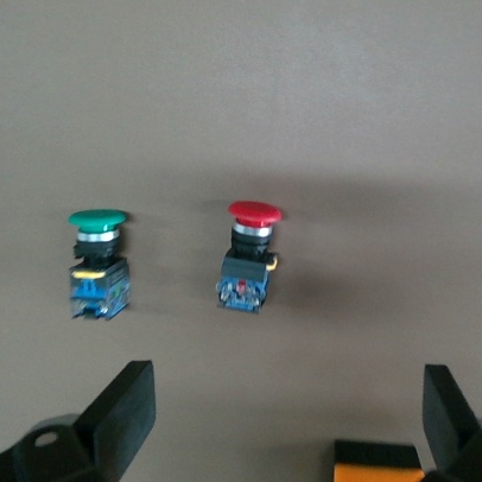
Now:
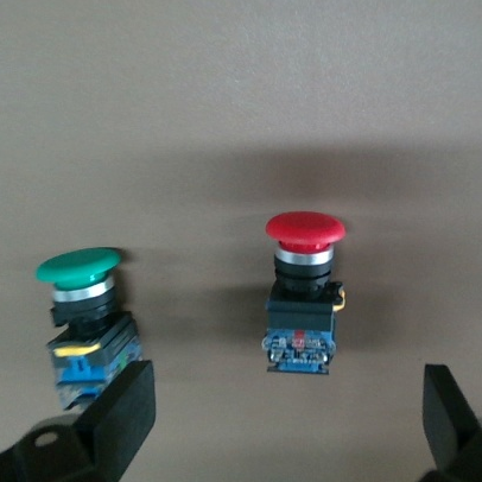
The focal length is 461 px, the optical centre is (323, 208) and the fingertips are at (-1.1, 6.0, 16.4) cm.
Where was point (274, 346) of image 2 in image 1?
[224, 289]
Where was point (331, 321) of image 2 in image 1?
[265, 276]
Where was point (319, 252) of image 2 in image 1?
[262, 227]
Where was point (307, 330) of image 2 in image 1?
[247, 280]
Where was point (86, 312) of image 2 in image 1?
[98, 250]
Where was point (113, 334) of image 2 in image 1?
[114, 269]
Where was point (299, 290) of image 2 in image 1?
[245, 252]
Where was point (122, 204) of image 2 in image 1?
[131, 181]
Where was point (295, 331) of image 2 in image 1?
[239, 280]
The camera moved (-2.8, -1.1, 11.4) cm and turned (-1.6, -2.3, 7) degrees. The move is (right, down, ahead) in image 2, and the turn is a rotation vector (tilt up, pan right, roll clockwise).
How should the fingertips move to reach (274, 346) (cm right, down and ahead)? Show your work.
Same point in image 1: (224, 289)
Lens distortion: small
With the camera's turn undone = (224, 289) rotated by (1.6, 2.3, -7) degrees = (253, 285)
Shift in y = 285 - 346 = -61 px
Pixels from centre = 285 - 208 = 77 px
Depth = (focal length · move down - pixels from centre · move ahead) / shift = (461 · (-1.1) - 77 · 11.4) / (-61) = (-507.1 - 877.8) / (-61) = -1384.9 / (-61) = 22.7 cm
Right of the camera = (x - centre x) · depth / focal length = (274 - 323) · 22.7 / 461 = -2.4 cm
Down from the camera = (y - centre y) · depth / focal length = (346 - 208) · 22.7 / 461 = 6.8 cm
Offset = (right, down, depth) - fingertips = (-2.4, 6.8, 22.7) - (-1.1, 6.0, 16.4) = (-1.3, 0.8, 6.3) cm
Between the fingers? no
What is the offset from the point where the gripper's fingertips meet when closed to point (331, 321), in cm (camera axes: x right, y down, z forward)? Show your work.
Same point in image 1: (265, 276)
Lens distortion: small
With the camera's turn undone = (265, 276) rotated by (1.6, 2.3, -7) degrees = (292, 268)
Shift in y = 268 - 321 = -53 px
Pixels from centre = 268 - 208 = 60 px
Depth = (focal length · move down - pixels from centre · move ahead) / shift = (461 · (-1.1) - 60 · 11.4) / (-53) = (-507.1 - 684) / (-53) = -1191.1 / (-53) = 22.5 cm
Right of the camera = (x - centre x) · depth / focal length = (331 - 323) · 22.5 / 461 = 0.4 cm
Down from the camera = (y - centre y) · depth / focal length = (321 - 208) · 22.5 / 461 = 5.5 cm
Offset = (right, down, depth) - fingertips = (0.4, 5.5, 22.5) - (-1.1, 6.0, 16.4) = (1.5, -0.5, 6.1) cm
Between the fingers? no
